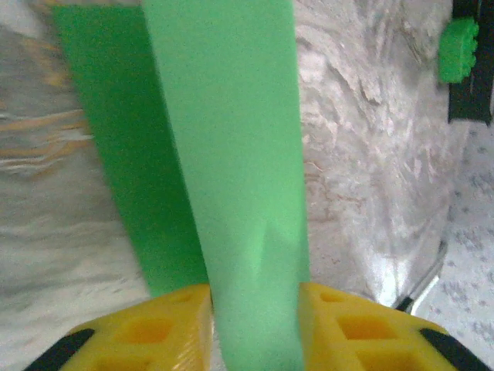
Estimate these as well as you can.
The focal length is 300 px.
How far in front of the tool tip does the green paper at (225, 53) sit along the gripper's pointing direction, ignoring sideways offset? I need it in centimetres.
1.7 cm.
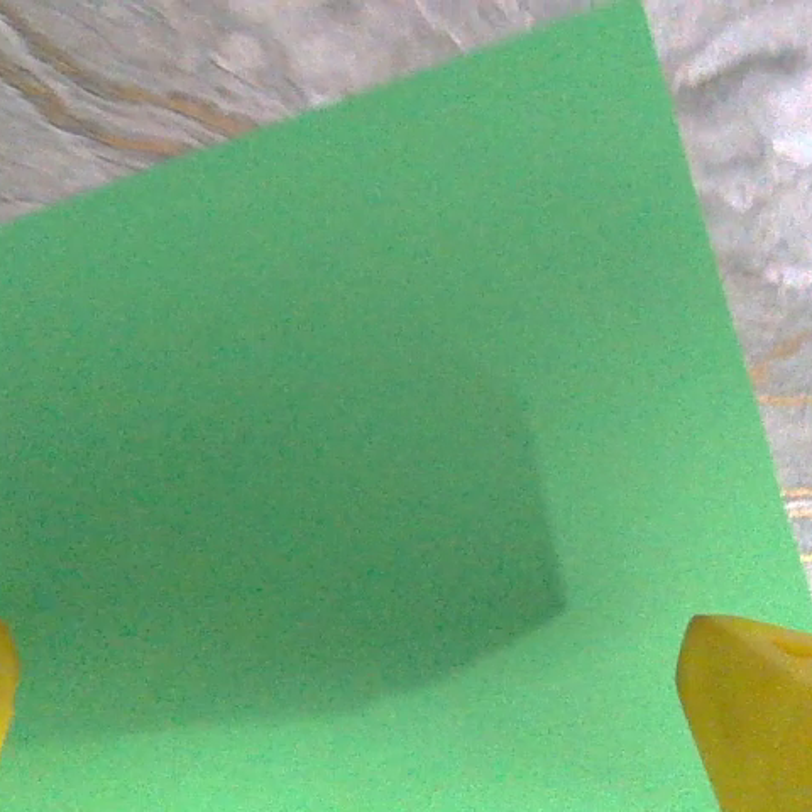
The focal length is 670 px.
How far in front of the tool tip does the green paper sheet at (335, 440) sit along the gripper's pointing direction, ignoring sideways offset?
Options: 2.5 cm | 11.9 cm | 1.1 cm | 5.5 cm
2.5 cm
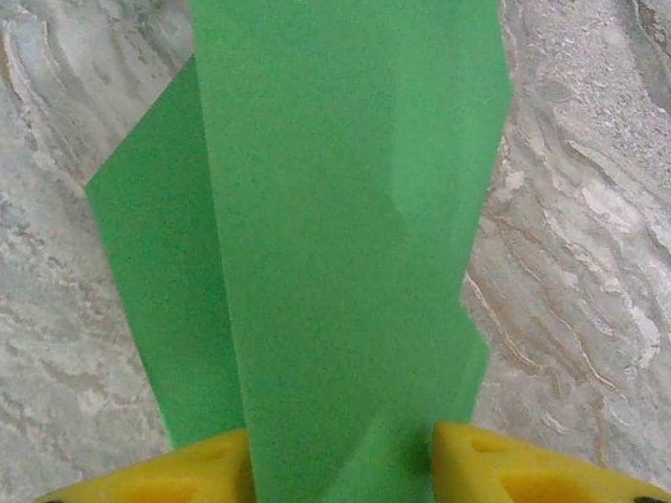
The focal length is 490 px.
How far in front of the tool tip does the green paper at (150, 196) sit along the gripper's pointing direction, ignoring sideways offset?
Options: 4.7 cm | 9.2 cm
4.7 cm
